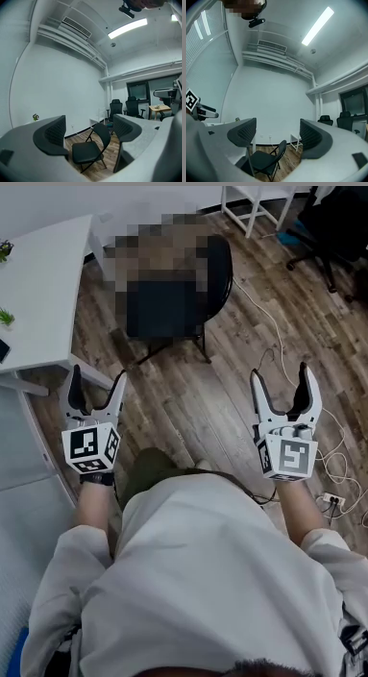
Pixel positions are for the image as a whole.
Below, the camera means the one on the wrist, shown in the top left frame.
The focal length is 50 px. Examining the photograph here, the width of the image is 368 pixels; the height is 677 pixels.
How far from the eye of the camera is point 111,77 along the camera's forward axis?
2.124 metres

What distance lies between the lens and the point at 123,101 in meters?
2.144

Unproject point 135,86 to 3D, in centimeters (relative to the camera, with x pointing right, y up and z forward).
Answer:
(210.5, 20.3, 208.0)

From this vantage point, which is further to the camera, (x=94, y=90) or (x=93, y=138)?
(x=94, y=90)

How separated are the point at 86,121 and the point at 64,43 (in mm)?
2613

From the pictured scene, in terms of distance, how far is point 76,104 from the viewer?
62.02 inches

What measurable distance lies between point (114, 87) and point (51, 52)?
2.867 m

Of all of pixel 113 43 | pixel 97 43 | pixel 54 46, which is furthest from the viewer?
pixel 97 43

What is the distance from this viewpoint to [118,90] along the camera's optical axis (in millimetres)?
2368

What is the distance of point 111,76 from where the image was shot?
2.080 m

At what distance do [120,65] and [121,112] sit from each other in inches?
80.61

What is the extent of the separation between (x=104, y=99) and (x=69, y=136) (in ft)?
7.329

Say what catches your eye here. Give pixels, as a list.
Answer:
- chair [88, 152]

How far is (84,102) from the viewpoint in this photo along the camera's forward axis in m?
1.818

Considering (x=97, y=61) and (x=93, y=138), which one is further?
(x=97, y=61)

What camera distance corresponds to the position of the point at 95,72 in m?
2.473

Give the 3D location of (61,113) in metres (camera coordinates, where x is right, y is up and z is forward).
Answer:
(-0.751, -0.581, 1.234)

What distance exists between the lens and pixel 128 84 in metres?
2.271
